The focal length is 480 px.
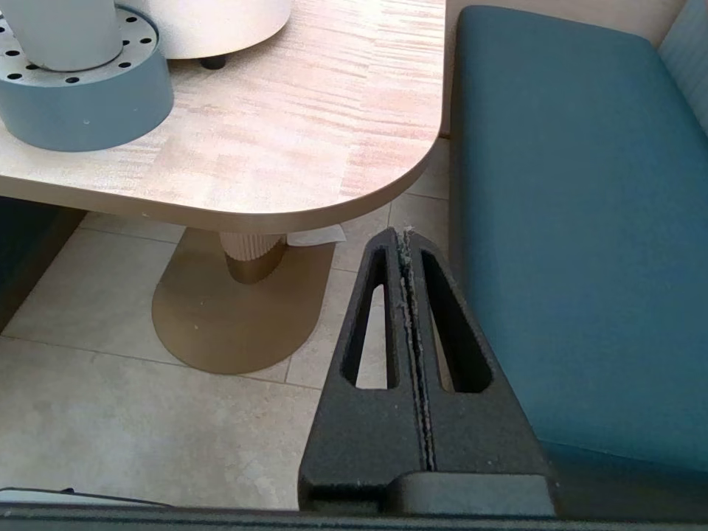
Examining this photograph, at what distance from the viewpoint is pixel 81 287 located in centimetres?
109.5

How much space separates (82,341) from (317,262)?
0.545 m

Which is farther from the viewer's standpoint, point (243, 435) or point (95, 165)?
point (243, 435)

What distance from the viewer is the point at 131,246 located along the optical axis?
46.25 inches

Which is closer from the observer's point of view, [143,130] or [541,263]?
[143,130]

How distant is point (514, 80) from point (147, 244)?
0.954 metres

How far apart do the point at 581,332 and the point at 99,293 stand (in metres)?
1.000

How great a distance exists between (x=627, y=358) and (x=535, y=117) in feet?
1.784

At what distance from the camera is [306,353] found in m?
1.041

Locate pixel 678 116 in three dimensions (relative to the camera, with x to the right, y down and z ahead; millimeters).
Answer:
(703, -323, 1020)

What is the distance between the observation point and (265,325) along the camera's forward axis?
106.1 cm

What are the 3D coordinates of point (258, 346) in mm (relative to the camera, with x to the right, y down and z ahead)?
(-208, 175, 1030)

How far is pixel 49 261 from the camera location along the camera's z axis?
1100 mm

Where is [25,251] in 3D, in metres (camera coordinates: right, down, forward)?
(-0.702, -0.029, 1.007)

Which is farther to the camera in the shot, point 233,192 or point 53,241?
point 53,241

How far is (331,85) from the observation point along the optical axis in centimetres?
40.7

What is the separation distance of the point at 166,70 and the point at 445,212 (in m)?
1.058

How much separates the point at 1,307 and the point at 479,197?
982mm

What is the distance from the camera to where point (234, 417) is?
0.943 m

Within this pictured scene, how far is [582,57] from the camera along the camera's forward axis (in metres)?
1.148

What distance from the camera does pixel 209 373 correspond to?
993 mm

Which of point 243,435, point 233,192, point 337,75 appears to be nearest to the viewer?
point 233,192

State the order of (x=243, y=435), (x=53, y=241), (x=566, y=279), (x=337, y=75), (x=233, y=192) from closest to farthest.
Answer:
(x=233, y=192) → (x=337, y=75) → (x=566, y=279) → (x=243, y=435) → (x=53, y=241)
